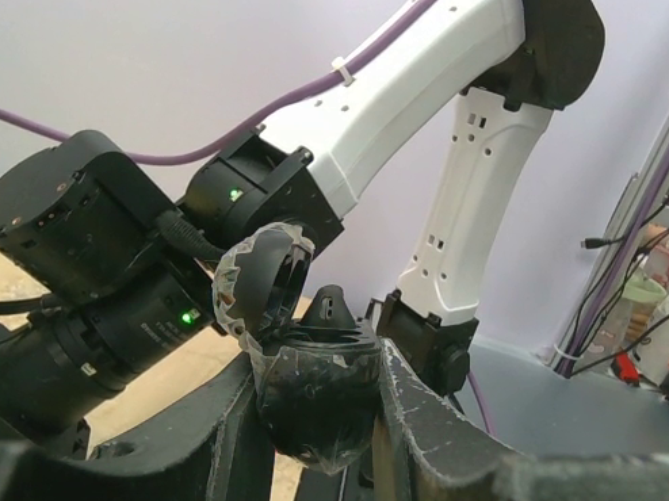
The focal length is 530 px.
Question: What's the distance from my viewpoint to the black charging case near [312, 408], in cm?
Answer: The camera is 9.5 cm from the black charging case near [312, 408].

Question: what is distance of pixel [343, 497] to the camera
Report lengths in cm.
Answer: 44.1 cm or so.

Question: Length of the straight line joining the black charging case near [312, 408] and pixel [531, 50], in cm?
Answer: Just about 33.5 cm.

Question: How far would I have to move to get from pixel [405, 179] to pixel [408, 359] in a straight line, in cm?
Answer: Close to 34.2 cm.

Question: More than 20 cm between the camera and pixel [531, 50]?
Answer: yes

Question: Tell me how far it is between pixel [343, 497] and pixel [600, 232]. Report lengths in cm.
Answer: Roughly 52.6 cm in a straight line.

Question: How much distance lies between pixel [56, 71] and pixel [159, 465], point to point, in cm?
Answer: About 85.2 cm, straight-line.

